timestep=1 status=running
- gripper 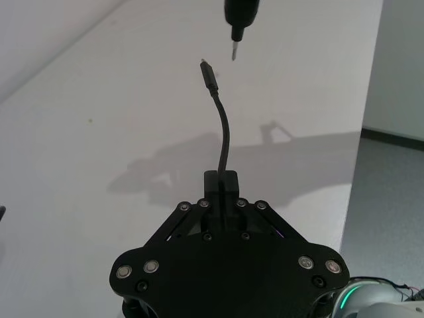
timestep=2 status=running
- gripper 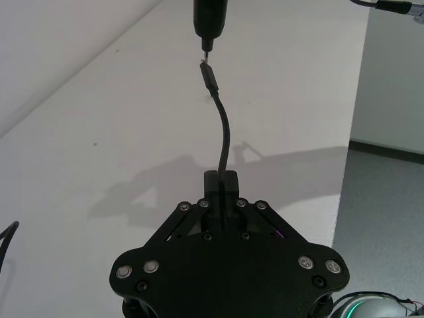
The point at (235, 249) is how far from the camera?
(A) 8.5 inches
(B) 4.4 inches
B
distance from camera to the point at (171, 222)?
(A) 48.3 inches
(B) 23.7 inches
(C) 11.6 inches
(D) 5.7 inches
D
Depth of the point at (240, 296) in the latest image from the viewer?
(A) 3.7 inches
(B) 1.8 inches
A
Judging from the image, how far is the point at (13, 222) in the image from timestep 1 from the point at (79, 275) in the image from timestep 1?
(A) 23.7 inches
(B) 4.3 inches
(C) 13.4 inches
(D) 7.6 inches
B
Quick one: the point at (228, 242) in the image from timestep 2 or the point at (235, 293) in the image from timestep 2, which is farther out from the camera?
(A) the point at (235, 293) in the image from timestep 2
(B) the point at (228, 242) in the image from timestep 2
B
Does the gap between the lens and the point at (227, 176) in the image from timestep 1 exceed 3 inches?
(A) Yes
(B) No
A
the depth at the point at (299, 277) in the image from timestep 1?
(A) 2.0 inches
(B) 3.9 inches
B
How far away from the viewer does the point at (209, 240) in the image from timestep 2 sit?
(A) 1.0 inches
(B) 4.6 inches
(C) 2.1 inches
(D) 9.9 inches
B
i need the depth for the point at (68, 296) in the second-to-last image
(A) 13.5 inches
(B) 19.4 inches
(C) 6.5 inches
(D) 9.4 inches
D
